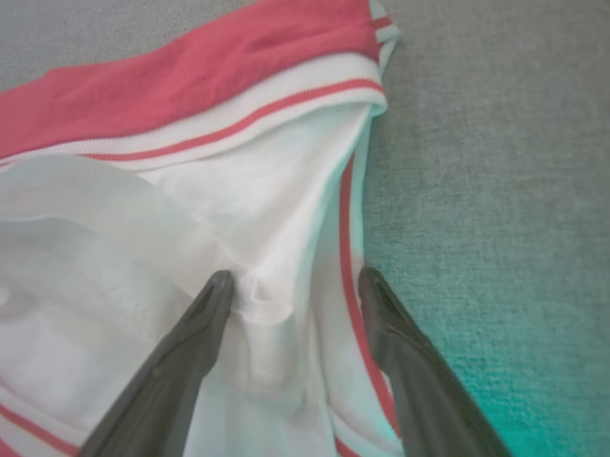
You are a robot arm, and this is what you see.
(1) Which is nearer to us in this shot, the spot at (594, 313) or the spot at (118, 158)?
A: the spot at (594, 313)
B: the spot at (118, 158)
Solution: A: the spot at (594, 313)
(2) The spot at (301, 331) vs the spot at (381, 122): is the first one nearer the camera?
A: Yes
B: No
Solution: A: Yes
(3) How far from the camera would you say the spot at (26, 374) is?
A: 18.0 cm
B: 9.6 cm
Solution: B: 9.6 cm
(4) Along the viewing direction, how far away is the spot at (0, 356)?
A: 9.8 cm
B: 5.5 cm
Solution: A: 9.8 cm
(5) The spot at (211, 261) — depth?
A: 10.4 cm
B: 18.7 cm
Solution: A: 10.4 cm
